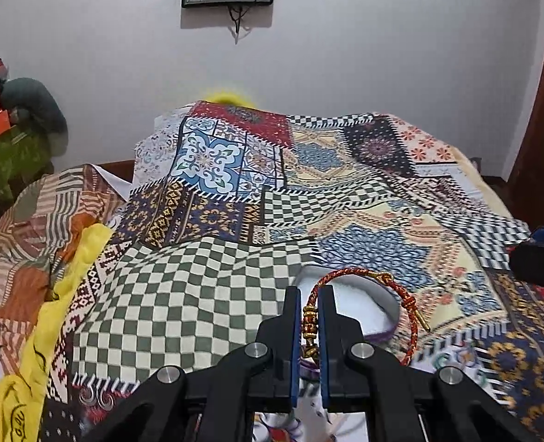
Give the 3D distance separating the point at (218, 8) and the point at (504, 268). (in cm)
134.5 centimetres
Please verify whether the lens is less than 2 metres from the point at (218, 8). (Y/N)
Y
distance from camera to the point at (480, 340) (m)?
0.168 metres
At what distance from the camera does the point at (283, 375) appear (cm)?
7.3 centimetres
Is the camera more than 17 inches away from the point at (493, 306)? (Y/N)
N
